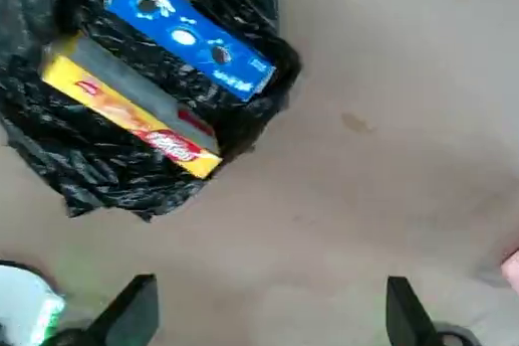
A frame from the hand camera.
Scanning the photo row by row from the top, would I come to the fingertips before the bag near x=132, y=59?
No.
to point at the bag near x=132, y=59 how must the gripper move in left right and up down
The move is 19.2 cm to the left and 12.4 cm up.
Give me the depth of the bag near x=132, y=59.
46.2 cm.
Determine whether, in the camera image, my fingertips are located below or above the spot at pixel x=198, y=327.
The fingertips appear above the spot at pixel x=198, y=327 in the camera image.
